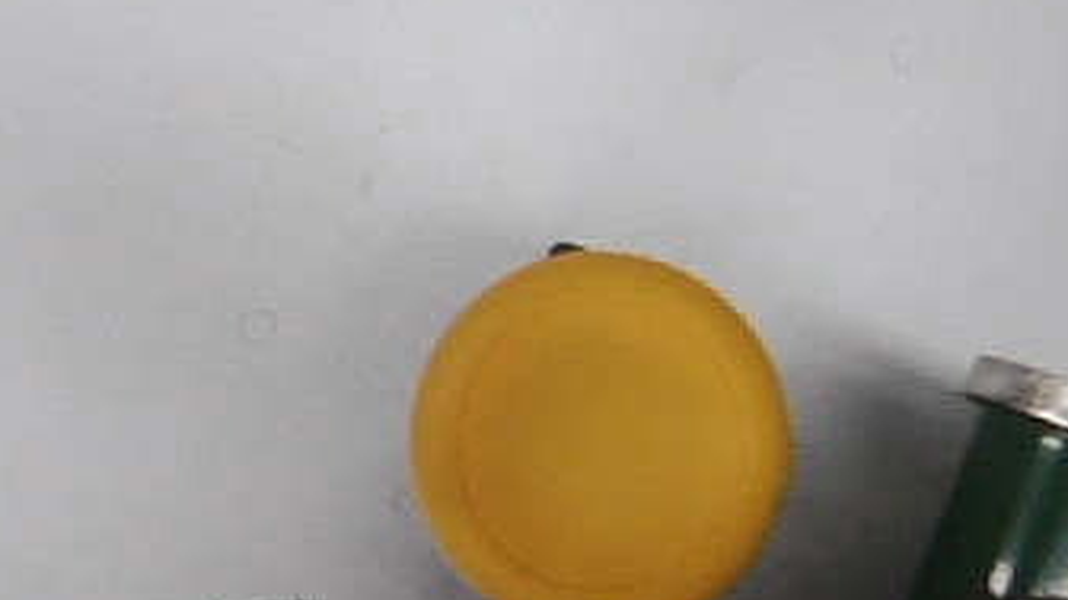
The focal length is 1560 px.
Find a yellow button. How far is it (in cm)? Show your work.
Position in the image: (604, 416)
Endpoints: (412, 442), (792, 442)
Apparent size = 792 - 412 = 380 px
Actual size ≈ 3.8 cm
Depth = focal length × actual size / apparent size = 1560 × 3.8 / 380 = 15.6 cm
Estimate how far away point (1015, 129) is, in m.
0.235
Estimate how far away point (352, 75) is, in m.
0.229
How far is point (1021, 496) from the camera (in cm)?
16.6
